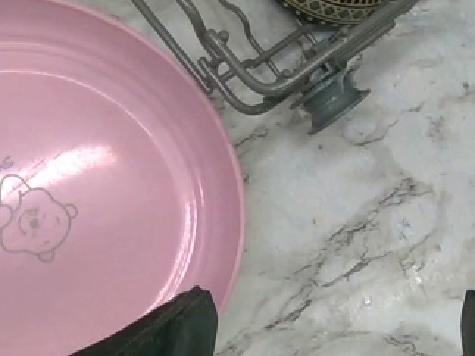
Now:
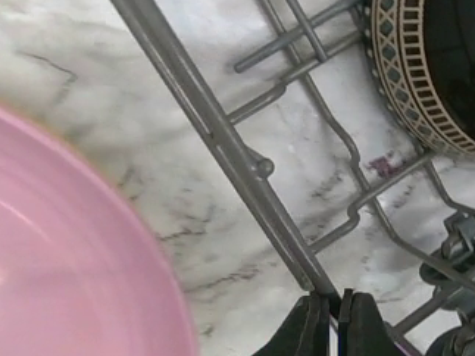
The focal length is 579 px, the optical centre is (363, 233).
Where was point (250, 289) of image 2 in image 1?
[267, 143]
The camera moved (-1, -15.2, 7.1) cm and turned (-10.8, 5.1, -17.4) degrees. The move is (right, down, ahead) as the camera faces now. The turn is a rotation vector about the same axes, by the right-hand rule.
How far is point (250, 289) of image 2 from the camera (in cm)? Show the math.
Same point in image 1: (267, 143)
Lens distortion: small
With the camera's turn undone = (267, 143) rotated by (10.8, -5.1, 17.4) degrees = (258, -10)
Parallax in y = -10 - 289 = -299 px
Pixels from centre = -10 - 233 = -243 px
Depth = (focal length * move down - pixels from centre * move ahead) / parallax = (579 * (-15.2) - (-243) * 7.1) / (-299) = (-8800.8 - (-1725.3)) / (-299) = -7075.5 / (-299) = 23.7 cm
